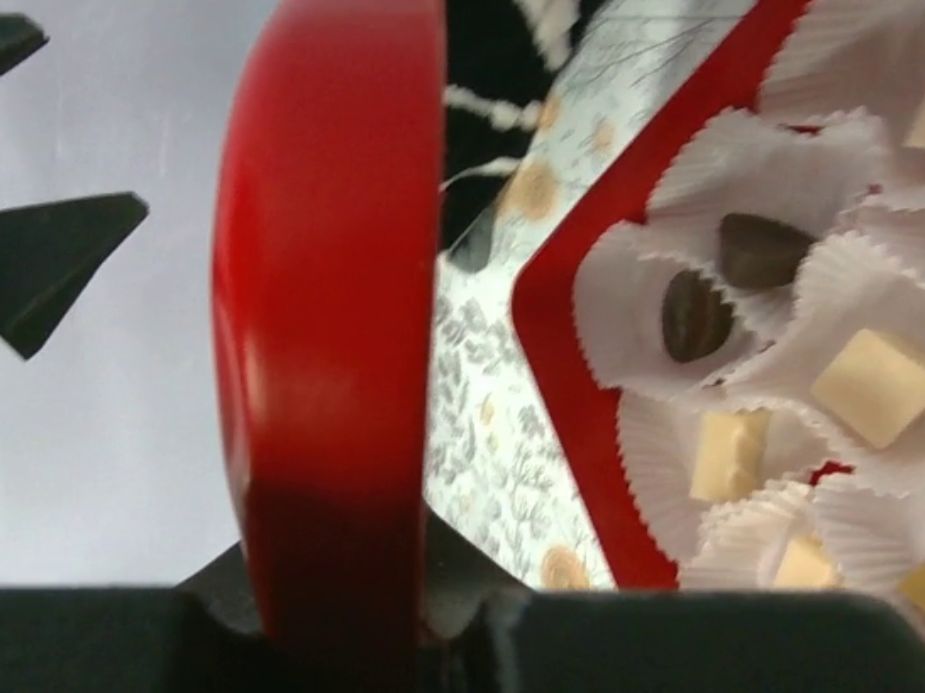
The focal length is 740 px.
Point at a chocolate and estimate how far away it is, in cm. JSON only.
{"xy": [766, 244], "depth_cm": 24.1}
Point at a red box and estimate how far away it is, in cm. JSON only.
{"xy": [722, 87], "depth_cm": 22.2}
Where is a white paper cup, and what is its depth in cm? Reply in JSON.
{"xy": [856, 293], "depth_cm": 21.8}
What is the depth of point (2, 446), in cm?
55.2
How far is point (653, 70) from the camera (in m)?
0.300
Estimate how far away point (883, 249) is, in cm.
20.3
